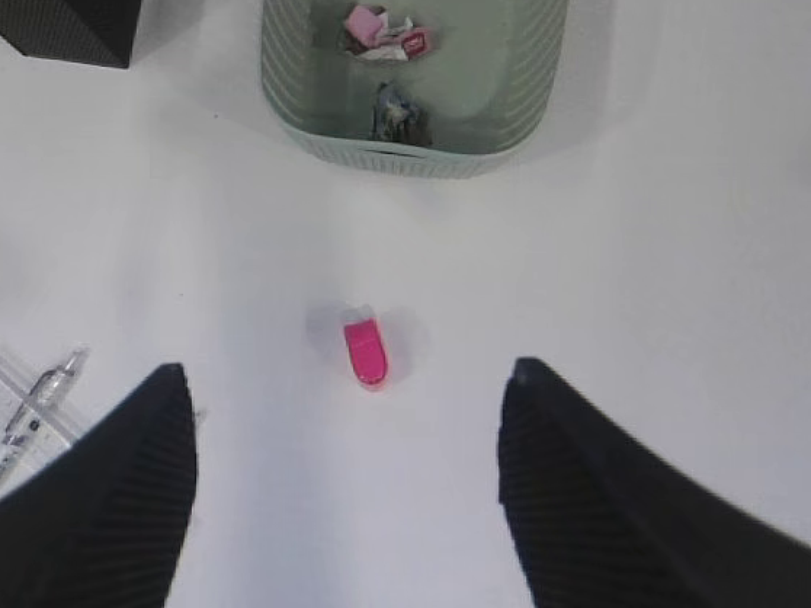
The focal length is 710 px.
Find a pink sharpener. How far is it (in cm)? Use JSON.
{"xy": [364, 338], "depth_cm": 39.5}
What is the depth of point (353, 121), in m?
0.450
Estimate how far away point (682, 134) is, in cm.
43.9
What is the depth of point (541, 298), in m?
0.424
